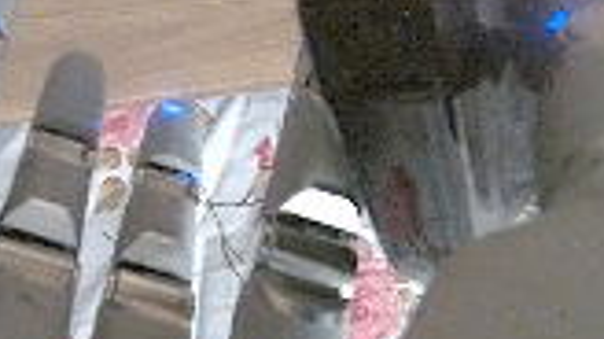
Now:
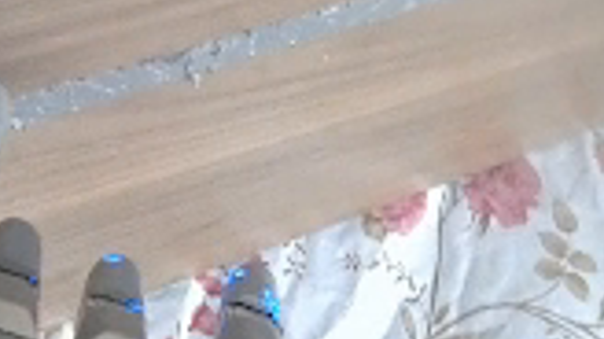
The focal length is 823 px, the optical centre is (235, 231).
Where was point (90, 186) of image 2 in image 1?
out of view
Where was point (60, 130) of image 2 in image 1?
out of view
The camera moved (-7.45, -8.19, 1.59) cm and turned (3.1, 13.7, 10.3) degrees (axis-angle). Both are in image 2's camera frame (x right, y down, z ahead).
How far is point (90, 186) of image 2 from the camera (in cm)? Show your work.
Same point in image 1: out of view, so can't triangulate
Depth by eye ≈ 34.2 cm
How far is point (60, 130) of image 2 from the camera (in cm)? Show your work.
Same point in image 1: out of view, so can't triangulate
Depth by eye ≈ 28.9 cm
